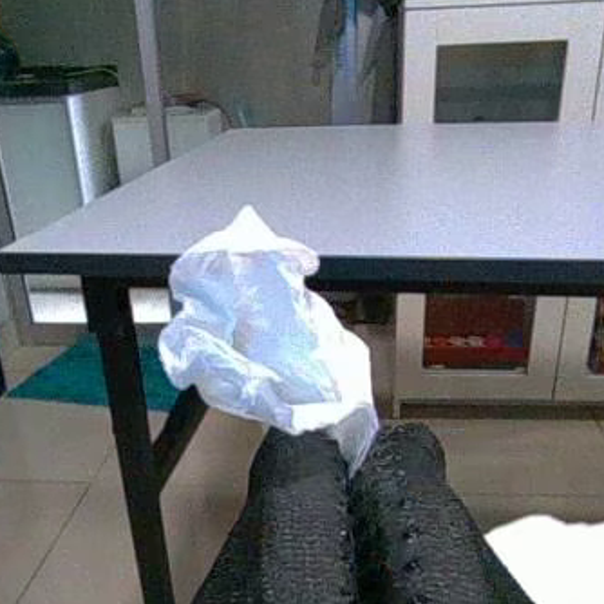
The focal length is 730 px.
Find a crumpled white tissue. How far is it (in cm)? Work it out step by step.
Pixel: (255, 331)
Edges: (171, 277), (370, 376)
Size in the image = √((370 − 171)² + (376 − 277)²) = 222 px
Real size ≈ 3.1 cm
Depth = focal length × real size / size in the image = 730 × 3.1 / 222 = 10.2 cm
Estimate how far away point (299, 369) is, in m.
0.091
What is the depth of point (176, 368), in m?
0.098
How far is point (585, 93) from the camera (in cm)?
134.5
